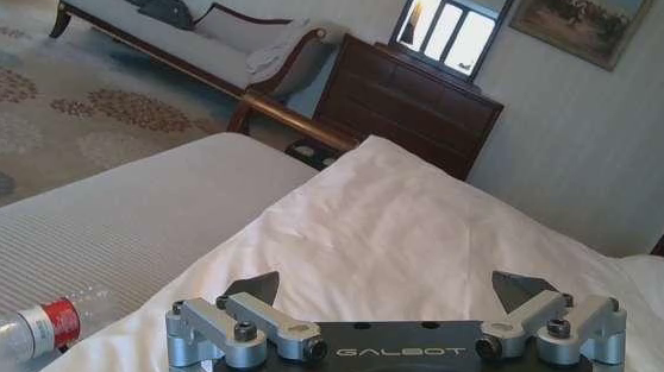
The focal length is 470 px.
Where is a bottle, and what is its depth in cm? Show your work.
Position in the image: (19, 336)
Edge pixels: (36, 306), (51, 351)
Size in pixels = sqrt((51 - 36)^2 + (351 - 306)^2) = 47 px
Real size ≈ 6.1 cm
Distance = focal length * real size / size in pixels = 470 * 6.1 / 47 = 61.0 cm
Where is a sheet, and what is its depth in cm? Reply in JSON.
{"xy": [381, 238], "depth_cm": 98.3}
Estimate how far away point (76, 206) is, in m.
0.941
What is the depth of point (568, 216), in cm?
361.0
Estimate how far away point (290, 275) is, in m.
0.712
